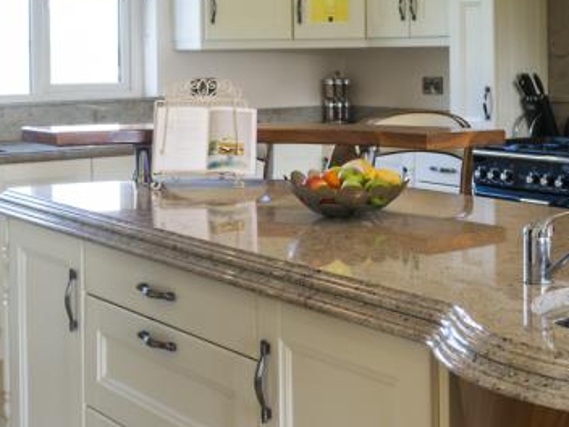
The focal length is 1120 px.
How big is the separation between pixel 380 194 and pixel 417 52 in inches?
140

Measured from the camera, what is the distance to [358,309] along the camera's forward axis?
197cm

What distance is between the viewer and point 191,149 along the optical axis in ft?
10.4

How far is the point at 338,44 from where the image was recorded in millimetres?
5998

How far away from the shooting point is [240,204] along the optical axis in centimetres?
299

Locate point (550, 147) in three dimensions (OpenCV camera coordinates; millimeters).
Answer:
(1130, -280, 4727)

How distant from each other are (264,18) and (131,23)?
2.33 feet

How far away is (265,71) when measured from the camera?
20.7 ft

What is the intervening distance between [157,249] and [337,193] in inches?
17.4

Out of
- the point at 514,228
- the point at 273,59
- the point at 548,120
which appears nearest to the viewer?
the point at 514,228

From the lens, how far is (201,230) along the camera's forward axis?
256 centimetres

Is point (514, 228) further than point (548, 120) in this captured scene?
No

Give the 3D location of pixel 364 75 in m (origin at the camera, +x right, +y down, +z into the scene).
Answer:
(0.47, -0.81, 6.46)

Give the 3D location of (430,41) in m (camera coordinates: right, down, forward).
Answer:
(0.74, -0.87, 5.61)

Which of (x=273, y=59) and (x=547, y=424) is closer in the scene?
(x=547, y=424)

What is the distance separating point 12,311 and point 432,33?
2972 mm

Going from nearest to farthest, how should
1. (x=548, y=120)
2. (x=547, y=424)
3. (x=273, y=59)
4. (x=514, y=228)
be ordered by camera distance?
1. (x=547, y=424)
2. (x=514, y=228)
3. (x=548, y=120)
4. (x=273, y=59)

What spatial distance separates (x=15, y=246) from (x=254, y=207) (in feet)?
2.64

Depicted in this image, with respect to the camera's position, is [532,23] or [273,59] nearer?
[532,23]

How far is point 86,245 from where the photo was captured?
2.89 m

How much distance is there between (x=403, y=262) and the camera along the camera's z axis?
2155 mm

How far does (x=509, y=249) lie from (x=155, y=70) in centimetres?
387

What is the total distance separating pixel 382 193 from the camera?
267 cm
